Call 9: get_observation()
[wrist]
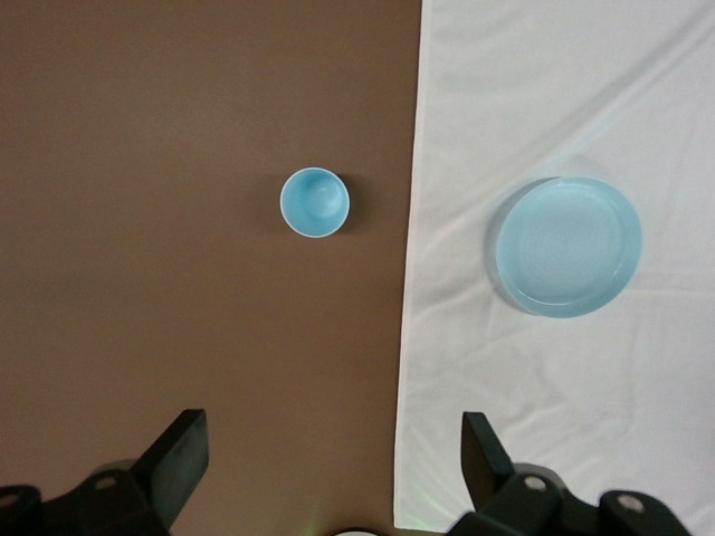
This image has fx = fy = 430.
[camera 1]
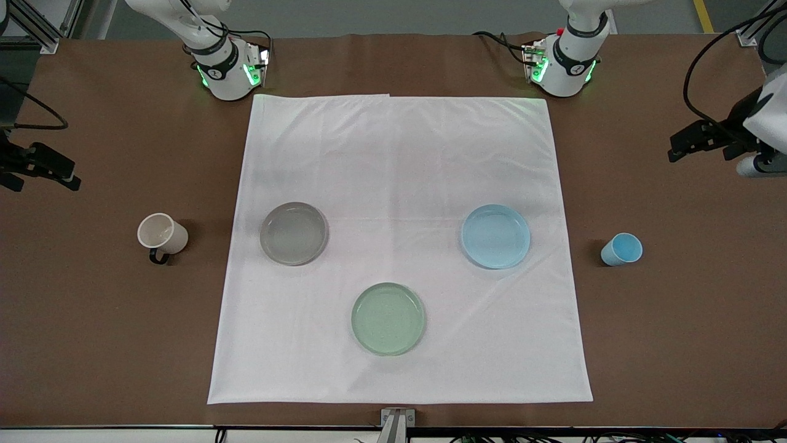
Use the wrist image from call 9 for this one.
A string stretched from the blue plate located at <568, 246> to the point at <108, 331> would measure 64cm.
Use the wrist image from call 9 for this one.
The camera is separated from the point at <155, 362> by 62cm.
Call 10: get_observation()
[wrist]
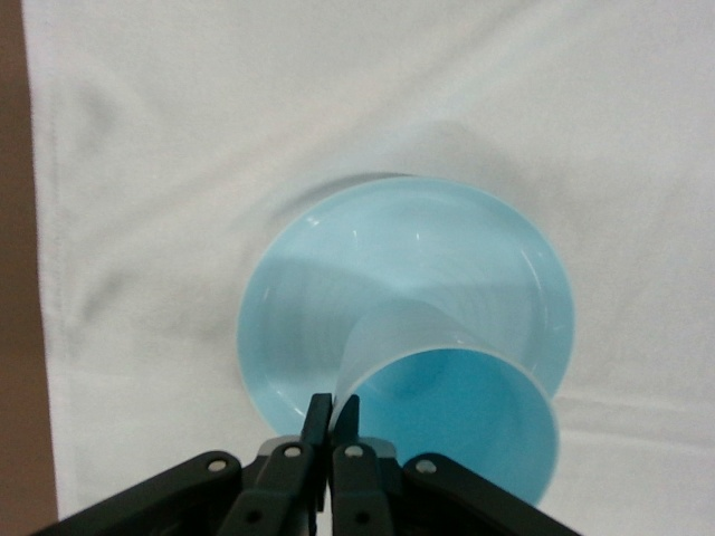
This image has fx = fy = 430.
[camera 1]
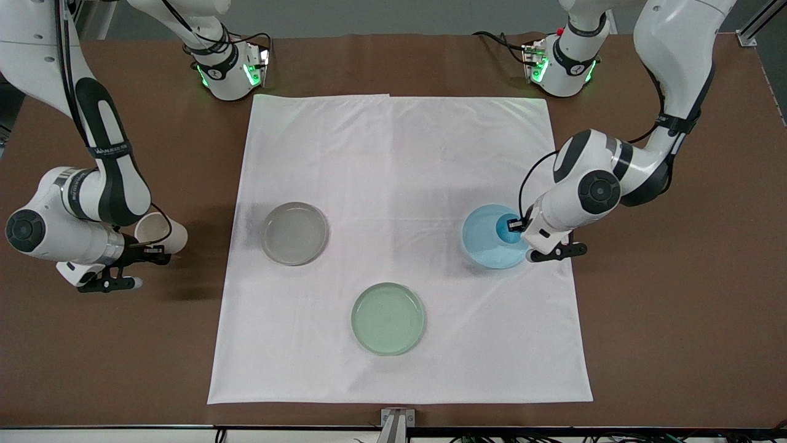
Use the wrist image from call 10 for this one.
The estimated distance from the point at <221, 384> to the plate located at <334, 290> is 9cm.
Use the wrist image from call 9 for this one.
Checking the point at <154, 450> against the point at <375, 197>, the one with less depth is the point at <154, 450>.
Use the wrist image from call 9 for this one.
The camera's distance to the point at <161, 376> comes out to 62cm.
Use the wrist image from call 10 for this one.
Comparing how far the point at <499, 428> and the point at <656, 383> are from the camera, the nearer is the point at <499, 428>.
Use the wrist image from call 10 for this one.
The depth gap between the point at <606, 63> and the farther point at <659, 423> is 7cm.
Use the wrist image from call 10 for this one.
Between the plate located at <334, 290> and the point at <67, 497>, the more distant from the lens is the point at <67, 497>.
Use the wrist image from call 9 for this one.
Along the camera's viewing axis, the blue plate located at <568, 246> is 56cm out.
